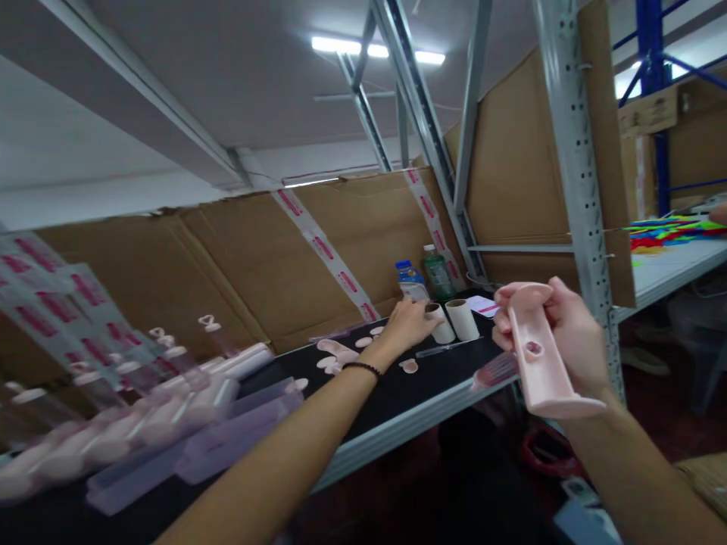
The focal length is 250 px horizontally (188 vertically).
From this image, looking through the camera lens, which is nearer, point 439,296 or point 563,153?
point 563,153

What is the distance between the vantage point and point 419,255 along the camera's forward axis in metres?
0.72

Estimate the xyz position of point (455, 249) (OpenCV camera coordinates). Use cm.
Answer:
(29.4, -9.7, 74.5)

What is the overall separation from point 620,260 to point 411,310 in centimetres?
38.5

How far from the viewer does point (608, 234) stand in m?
0.35

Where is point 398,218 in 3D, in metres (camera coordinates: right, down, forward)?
(0.103, -0.207, 0.708)

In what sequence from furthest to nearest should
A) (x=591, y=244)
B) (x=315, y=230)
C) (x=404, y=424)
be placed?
(x=315, y=230)
(x=591, y=244)
(x=404, y=424)

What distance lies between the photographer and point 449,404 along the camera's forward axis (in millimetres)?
326

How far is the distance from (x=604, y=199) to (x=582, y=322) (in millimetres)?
358

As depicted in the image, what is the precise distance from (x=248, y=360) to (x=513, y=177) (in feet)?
2.63

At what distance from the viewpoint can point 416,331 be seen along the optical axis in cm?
36.2

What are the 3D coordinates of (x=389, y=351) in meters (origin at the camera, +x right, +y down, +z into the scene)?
(0.037, 0.142, 0.330)

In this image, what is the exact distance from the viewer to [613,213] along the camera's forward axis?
32.7 centimetres

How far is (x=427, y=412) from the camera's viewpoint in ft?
1.05

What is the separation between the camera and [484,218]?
2.099 feet

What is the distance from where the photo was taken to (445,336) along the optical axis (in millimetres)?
449

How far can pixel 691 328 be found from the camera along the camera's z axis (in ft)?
2.12

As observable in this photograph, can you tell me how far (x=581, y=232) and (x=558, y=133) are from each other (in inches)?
8.02

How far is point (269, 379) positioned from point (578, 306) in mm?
695

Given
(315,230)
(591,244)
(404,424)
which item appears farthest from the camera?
(315,230)

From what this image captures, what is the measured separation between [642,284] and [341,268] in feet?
2.37

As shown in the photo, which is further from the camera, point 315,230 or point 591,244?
point 315,230
